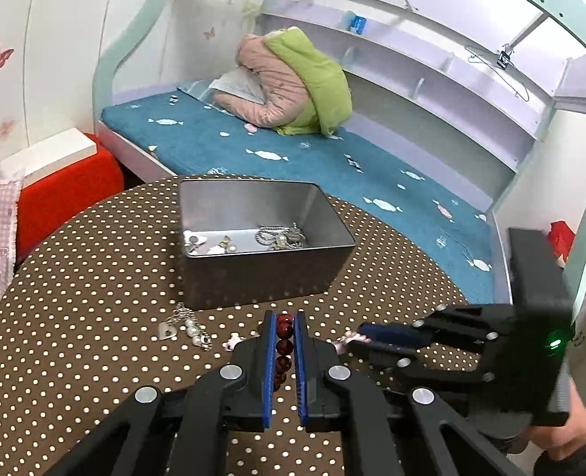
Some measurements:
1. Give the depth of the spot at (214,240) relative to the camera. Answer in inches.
The camera is 10.8 in from the spot at (214,240).
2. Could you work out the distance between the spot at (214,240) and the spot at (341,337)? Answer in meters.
roughly 0.157 m
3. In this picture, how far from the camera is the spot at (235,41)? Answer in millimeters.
Depth: 1478 mm.
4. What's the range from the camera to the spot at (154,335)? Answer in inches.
About 7.3 in.
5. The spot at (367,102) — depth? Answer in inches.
About 59.1 in.
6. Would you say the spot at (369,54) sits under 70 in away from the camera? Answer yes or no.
yes
